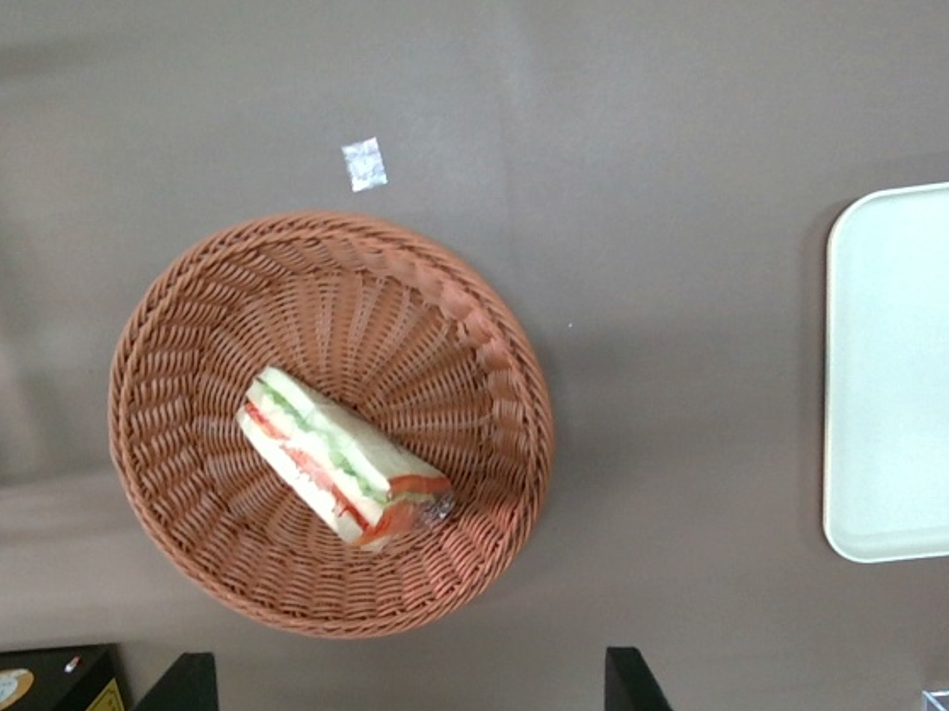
Which should you avoid if you want the larger object, the basket at x=361, y=307 or the sandwich?

the sandwich

Suppose the basket at x=361, y=307 exactly fills one box and the sandwich exactly fills another. Which box holds the sandwich, the smaller box or the bigger box?

the smaller box

